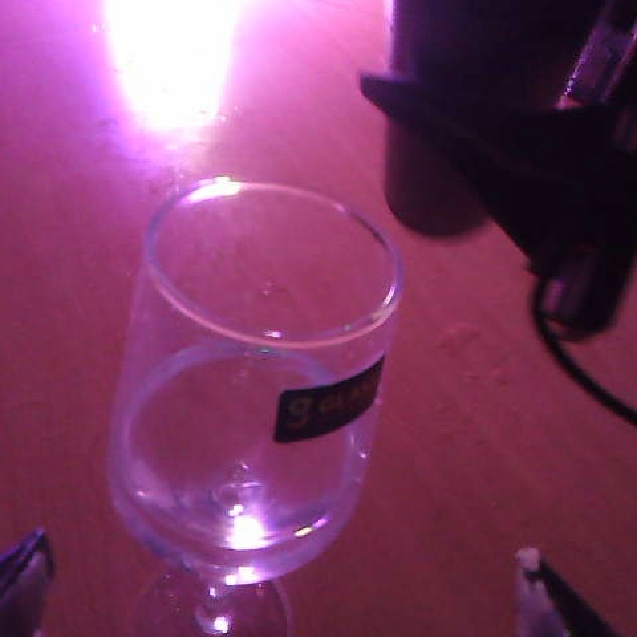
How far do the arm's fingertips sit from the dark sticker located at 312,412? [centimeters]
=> 3.5 cm.
